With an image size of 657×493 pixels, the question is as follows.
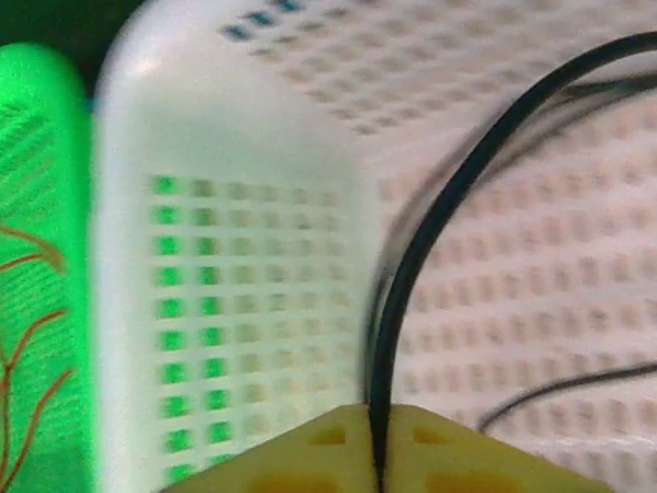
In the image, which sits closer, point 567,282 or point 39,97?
point 567,282

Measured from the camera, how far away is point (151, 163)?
0.655ft

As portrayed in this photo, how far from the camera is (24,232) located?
1.340 ft

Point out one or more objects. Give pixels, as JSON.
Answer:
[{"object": "black cable", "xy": [491, 137]}]

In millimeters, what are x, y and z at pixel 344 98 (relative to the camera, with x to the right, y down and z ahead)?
(6, -56, 222)

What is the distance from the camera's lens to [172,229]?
0.655 ft

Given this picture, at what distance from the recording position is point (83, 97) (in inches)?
9.45

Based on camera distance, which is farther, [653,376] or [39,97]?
[39,97]

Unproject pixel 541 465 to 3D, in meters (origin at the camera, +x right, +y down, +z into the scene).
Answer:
(0.026, 0.026, 0.071)

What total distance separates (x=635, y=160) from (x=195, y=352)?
157 millimetres

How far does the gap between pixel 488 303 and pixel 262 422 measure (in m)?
0.091

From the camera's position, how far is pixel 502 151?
0.214 meters

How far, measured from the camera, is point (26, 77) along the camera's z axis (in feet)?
0.837

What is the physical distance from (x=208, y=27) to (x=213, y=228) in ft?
0.216

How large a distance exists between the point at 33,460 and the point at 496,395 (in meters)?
0.329

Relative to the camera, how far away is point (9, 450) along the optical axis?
16.72 inches

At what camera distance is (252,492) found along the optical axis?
0.071 meters
